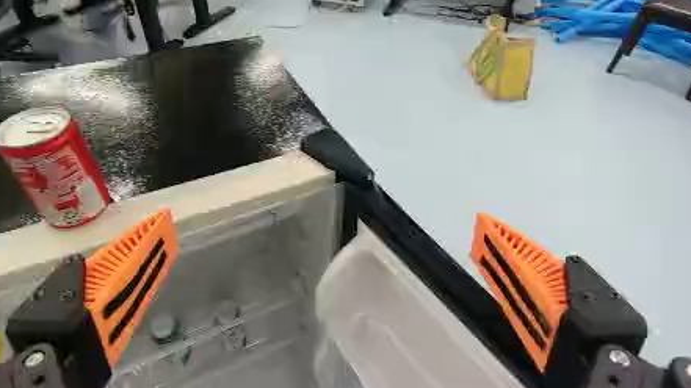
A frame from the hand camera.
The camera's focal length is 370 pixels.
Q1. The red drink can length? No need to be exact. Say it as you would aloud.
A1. eleven centimetres

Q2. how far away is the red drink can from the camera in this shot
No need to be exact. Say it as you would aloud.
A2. thirty-one centimetres

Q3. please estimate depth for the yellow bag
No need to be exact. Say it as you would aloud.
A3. one hundred ninety-seven centimetres

